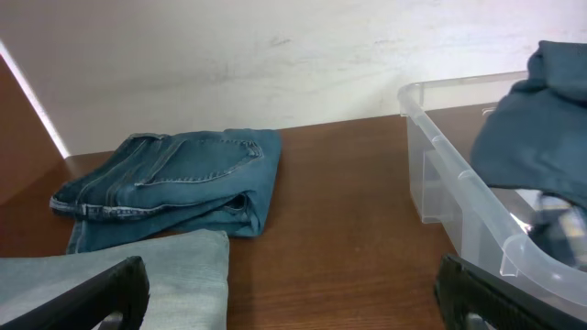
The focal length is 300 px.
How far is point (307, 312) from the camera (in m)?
0.26
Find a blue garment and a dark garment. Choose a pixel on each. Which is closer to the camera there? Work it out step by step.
Blue garment: pixel (182, 182), depth ~ 37.2 cm
Dark garment: pixel (538, 115), depth ~ 25.0 cm
Depths: 25.0 < 37.2
Closer: dark garment
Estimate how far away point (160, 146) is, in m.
0.50
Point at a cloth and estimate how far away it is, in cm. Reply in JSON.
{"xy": [186, 257], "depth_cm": 28.2}
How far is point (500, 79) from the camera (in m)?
0.33
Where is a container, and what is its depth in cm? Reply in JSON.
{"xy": [481, 214], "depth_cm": 16.4}
